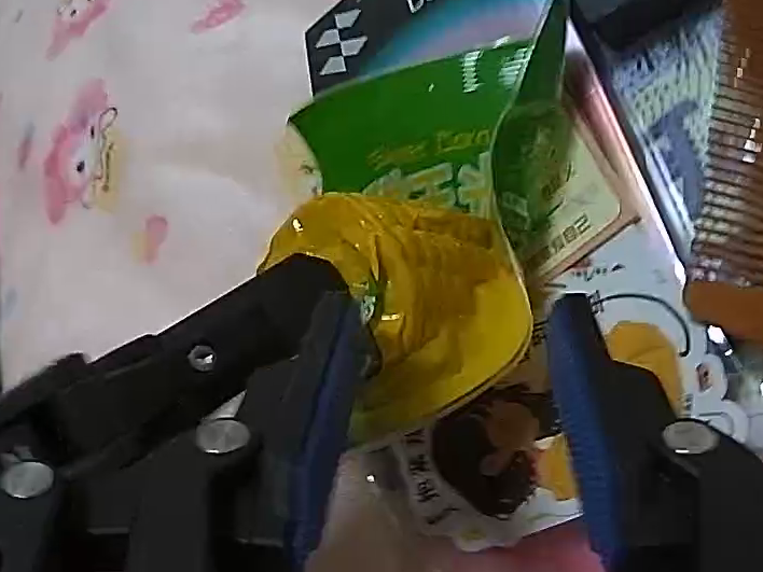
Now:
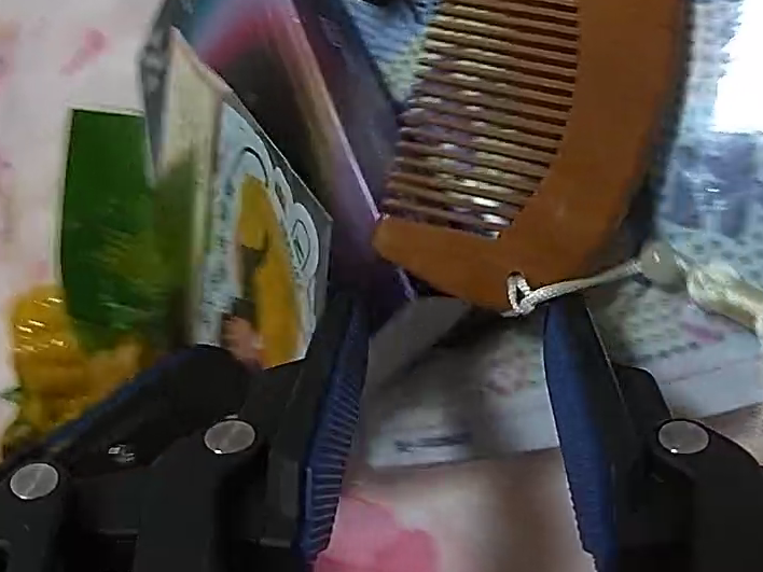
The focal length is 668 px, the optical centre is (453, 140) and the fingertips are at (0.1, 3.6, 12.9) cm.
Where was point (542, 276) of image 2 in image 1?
out of view
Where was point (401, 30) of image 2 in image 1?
[635, 76]
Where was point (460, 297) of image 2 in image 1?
[745, 336]
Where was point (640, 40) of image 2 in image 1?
out of view
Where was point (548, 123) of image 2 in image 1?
out of view
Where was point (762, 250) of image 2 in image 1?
out of view
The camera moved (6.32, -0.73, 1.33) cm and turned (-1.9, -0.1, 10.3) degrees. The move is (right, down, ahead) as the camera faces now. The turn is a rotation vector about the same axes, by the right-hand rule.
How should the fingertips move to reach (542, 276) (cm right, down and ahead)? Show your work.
Match in image 1: out of view, so can't triangulate
Estimated depth ≈ 11.9 cm
Right of the camera = (x − centre x) × depth / focal length = (542 − 453) × 11.9 / 668 = 1.6 cm
Down from the camera = (y − centre y) × depth / focal length = (276 − 140) × 11.9 / 668 = 2.4 cm
Offset = (right, down, depth) − fingertips = (1.6, 2.4, 11.9) − (0.1, 3.6, 12.9) = (1.5, -1.2, -1.0) cm
Between the fingers? maybe
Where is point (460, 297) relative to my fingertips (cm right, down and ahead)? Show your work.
Match in image 1: (745, 336)
Lens distortion: too large to triangulate
Estimated depth ≈ 12.2 cm
Right of the camera = (x − centre x) × depth / focal length = (460 − 453) × 12.2 / 668 = 0.1 cm
Down from the camera = (y − centre y) × depth / focal length = (297 − 140) × 12.2 / 668 = 2.9 cm
Offset = (right, down, depth) − fingertips = (0.1, 2.9, 12.2) − (0.1, 3.6, 12.9) = (0.0, -0.7, -0.7) cm
Between the fingers? yes
